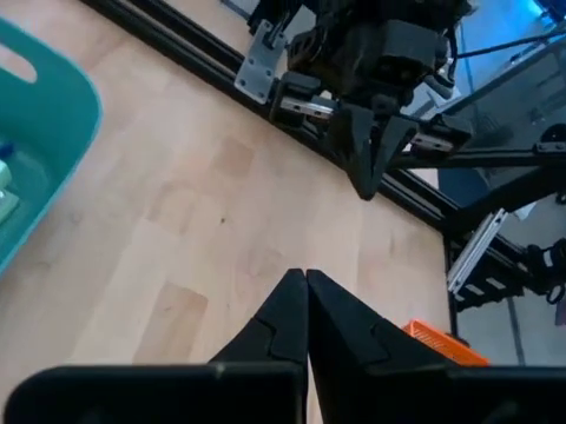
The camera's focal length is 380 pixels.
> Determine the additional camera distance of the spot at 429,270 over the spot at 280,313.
538 mm.
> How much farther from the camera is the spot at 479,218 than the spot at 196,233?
246 mm.
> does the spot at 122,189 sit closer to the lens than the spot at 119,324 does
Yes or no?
No.
